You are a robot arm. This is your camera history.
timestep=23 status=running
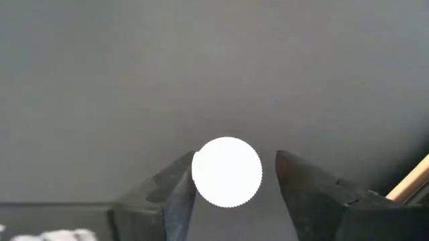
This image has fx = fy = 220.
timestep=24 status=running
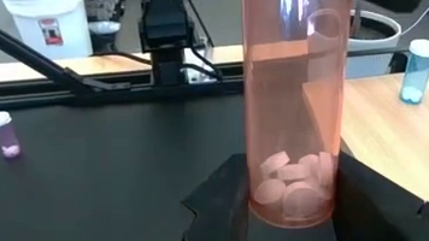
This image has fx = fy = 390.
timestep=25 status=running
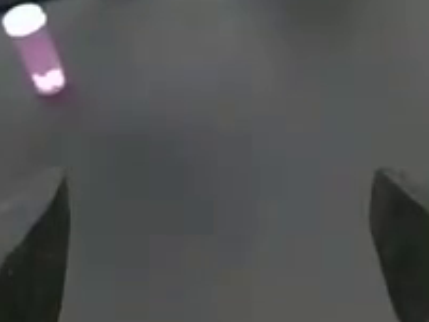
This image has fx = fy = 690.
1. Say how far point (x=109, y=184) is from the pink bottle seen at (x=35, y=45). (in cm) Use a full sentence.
Point (x=109, y=184) and the pink bottle seen at (x=35, y=45) are 11.4 centimetres apart.
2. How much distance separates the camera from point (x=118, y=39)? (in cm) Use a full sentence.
The distance from the camera to point (x=118, y=39) is 50.1 centimetres.
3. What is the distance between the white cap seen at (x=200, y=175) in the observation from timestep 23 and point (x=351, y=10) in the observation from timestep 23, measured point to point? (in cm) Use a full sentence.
Taking depth into account, the white cap seen at (x=200, y=175) in the observation from timestep 23 and point (x=351, y=10) in the observation from timestep 23 are 15.5 centimetres apart.
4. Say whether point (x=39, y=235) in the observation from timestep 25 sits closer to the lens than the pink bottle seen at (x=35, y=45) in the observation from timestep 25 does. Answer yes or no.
yes
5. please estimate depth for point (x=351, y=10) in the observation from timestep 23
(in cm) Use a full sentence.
The scene depth at point (x=351, y=10) in the observation from timestep 23 is 14.9 centimetres.
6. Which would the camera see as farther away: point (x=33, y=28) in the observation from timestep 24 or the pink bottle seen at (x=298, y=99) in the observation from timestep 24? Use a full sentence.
Looking at point (x=33, y=28) in the observation from timestep 24 and the pink bottle seen at (x=298, y=99) in the observation from timestep 24, the one further back is point (x=33, y=28) in the observation from timestep 24.
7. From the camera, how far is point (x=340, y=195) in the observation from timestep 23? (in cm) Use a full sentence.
From the lens, point (x=340, y=195) in the observation from timestep 23 is about 6.1 centimetres away.
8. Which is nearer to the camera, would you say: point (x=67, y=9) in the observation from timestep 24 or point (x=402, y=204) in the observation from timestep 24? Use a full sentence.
For point (x=67, y=9) in the observation from timestep 24 versus point (x=402, y=204) in the observation from timestep 24, closer to the camera is point (x=402, y=204) in the observation from timestep 24.
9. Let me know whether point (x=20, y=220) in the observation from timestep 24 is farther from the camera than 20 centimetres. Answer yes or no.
yes
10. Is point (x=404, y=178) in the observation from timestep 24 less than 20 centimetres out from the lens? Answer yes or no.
no
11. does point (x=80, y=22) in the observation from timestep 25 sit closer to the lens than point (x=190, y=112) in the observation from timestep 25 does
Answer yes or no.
no
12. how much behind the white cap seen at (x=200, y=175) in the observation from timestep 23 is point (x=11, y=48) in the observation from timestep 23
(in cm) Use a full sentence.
The difference in camera distance, point (x=11, y=48) in the observation from timestep 23 minus the white cap seen at (x=200, y=175) in the observation from timestep 23, is 6.3 centimetres.
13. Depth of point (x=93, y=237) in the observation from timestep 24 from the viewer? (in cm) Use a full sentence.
Measured from the camera, point (x=93, y=237) in the observation from timestep 24 is 45.0 centimetres away.
